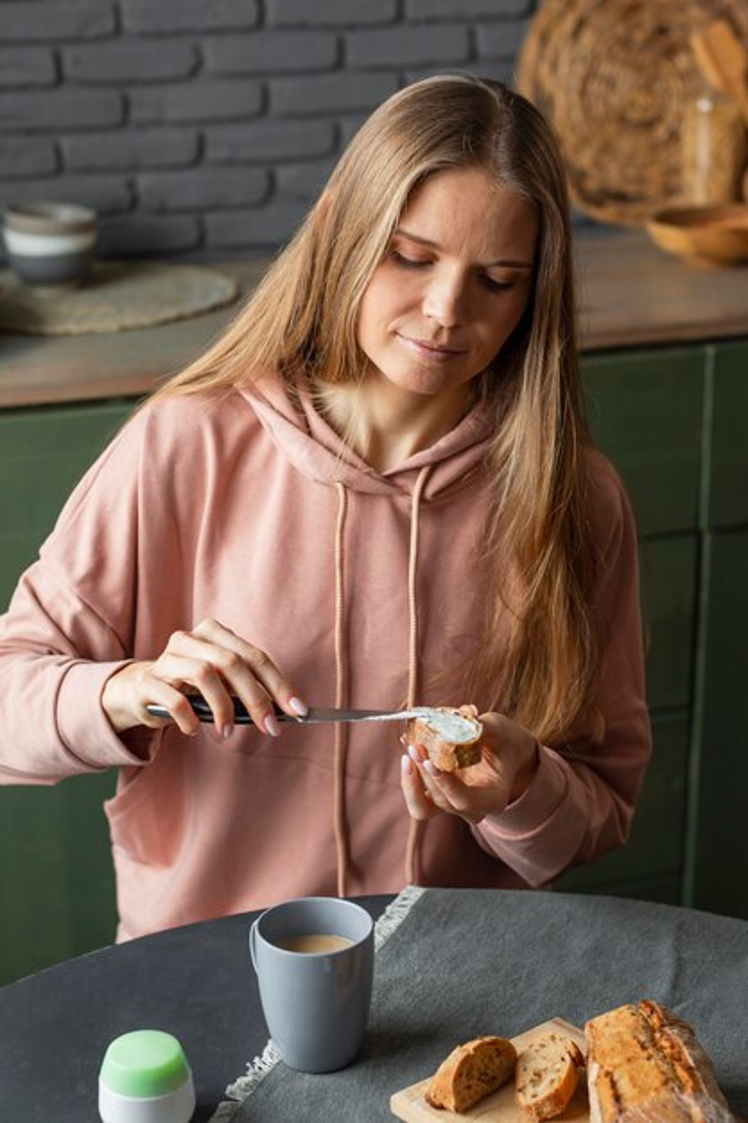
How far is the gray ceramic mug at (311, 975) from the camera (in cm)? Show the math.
Edges: (311, 897), (312, 1074)
Real size ≈ 12.1 cm
Size in pixels = √((312 - 311)² + (1074 - 897)²) = 177 px
Focal length ≈ 1690 px
Distance from the camera = focal length × real size / size in pixels = 1690 × 12.1 / 177 = 115.5 cm
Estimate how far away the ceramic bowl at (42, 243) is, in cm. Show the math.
Edges: (0, 233), (97, 233)
Real size ≈ 13.9 cm
Size in pixels = 97 - 0 = 97 px
Distance from the camera = focal length × real size / size in pixels = 1690 × 13.9 / 97 = 242.2 cm
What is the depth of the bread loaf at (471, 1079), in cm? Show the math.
Edges: (427, 1103), (513, 1043)
Real size ≈ 6.9 cm
Size in pixels = √((513 - 427)² + (1103 - 1043)²) = 105 px
Distance from the camera = focal length × real size / size in pixels = 1690 × 6.9 / 105 = 111.1 cm
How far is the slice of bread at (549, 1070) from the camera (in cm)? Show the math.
Edges: (548, 1029), (548, 1122)
Real size ≈ 6.2 cm
Size in pixels = 1122 - 1029 = 93 px
Distance from the camera = focal length × real size / size in pixels = 1690 × 6.2 / 93 = 112.7 cm
